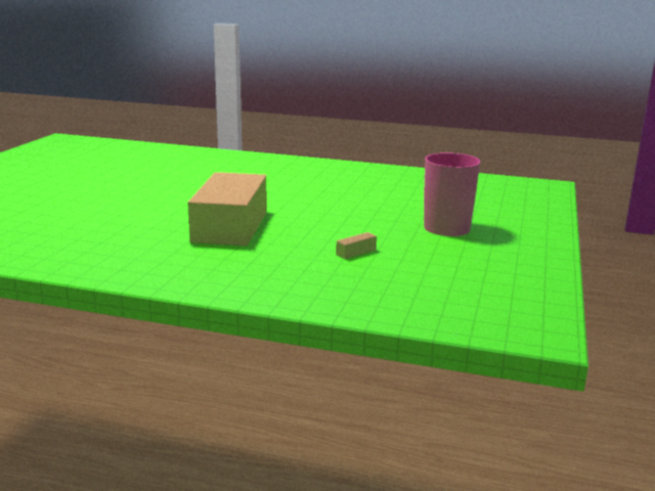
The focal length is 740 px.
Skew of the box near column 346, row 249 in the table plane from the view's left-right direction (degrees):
38
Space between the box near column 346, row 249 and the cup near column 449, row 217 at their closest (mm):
99
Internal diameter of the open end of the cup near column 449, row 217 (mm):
68
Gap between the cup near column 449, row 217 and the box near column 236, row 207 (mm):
217
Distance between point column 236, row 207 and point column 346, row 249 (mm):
145
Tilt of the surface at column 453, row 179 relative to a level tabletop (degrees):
89
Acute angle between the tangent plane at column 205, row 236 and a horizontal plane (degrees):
90
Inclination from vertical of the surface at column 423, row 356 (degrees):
0
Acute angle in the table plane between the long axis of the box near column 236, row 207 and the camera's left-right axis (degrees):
84
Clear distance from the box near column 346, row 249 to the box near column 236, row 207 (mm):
113
